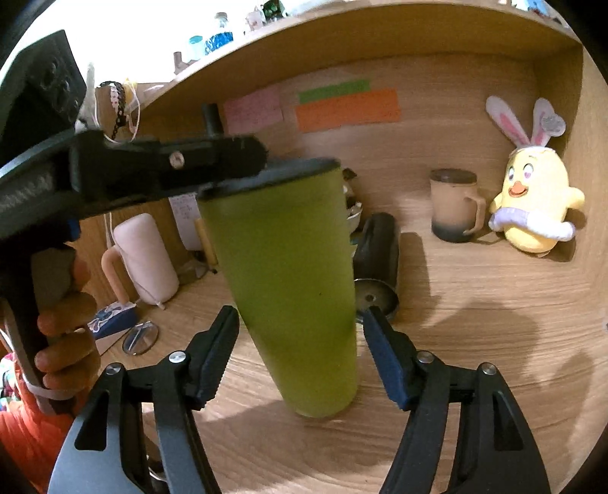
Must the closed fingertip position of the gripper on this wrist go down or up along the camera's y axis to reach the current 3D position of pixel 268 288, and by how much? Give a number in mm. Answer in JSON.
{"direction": "up", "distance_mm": 23}

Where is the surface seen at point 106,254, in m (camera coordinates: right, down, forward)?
(-0.301, 0.004, 0.276)

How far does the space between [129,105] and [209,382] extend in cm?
47.5

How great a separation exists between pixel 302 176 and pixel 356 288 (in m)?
0.174

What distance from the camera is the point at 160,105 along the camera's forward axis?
0.321 meters

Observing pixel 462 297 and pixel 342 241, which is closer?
pixel 342 241

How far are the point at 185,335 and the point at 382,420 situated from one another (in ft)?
0.848

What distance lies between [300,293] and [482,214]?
33.9 centimetres

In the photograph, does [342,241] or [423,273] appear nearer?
[342,241]

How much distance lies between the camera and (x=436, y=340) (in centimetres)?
19.3

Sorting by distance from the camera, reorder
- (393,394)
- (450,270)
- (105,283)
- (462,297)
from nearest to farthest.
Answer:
(393,394), (462,297), (450,270), (105,283)

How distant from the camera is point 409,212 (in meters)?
0.436

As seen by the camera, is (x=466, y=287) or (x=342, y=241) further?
(x=466, y=287)

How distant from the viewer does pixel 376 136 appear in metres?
0.392

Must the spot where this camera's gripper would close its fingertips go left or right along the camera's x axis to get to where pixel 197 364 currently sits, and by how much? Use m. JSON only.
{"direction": "left", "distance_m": 0.038}

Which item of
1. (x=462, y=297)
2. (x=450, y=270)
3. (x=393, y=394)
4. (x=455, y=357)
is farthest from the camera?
(x=450, y=270)

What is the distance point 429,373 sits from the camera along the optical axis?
65 millimetres

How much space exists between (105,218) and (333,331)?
16.20 inches

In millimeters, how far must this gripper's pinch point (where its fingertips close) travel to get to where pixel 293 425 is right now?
105

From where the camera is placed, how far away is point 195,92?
32.5 centimetres

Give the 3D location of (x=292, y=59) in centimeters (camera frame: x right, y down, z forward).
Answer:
(-1.1, -31.0, 28.5)

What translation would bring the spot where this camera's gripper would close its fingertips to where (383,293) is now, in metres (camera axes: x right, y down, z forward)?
(0.083, 0.006, 0.092)

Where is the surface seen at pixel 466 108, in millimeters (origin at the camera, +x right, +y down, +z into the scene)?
(307, -263, 286)

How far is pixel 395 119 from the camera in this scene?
1.181 ft

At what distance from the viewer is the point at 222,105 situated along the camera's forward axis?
46.9 centimetres

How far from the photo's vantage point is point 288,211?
0.250 ft

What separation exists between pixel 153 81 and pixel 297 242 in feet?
1.866
